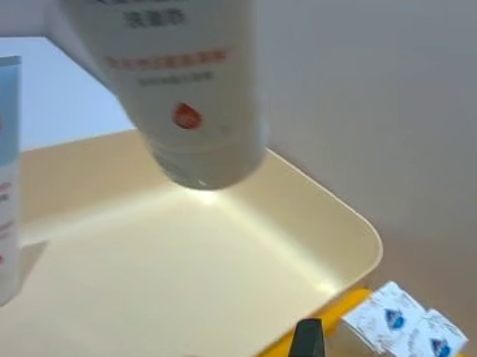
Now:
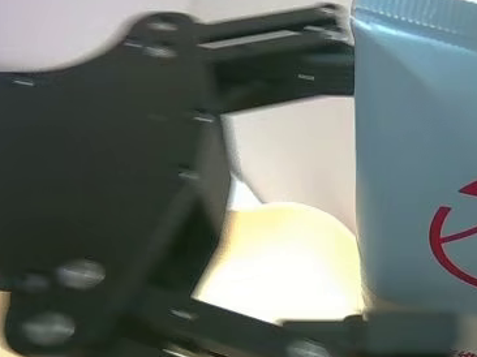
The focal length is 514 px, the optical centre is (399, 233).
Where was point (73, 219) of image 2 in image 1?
out of view
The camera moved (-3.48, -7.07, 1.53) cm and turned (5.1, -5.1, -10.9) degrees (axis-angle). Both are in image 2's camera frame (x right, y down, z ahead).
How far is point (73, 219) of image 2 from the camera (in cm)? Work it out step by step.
Match in image 1: out of view, so can't triangulate
Estimated depth: about 9.0 cm
